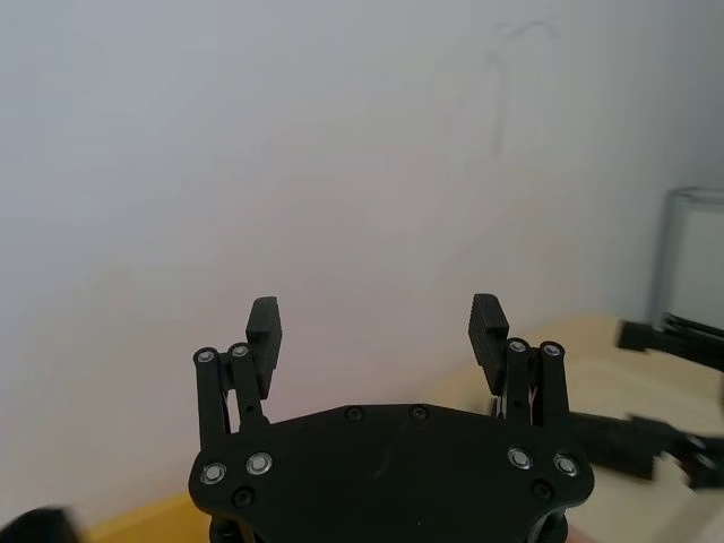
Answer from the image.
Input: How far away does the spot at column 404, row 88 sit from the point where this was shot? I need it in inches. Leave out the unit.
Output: 16.4
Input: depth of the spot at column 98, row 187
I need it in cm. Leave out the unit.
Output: 32.9
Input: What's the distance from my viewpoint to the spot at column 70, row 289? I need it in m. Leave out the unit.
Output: 0.339
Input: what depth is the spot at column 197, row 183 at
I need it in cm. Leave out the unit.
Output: 35.9
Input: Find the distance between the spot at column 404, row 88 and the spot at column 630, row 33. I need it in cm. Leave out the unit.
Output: 35.9
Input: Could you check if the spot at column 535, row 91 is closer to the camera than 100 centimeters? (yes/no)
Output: Yes.
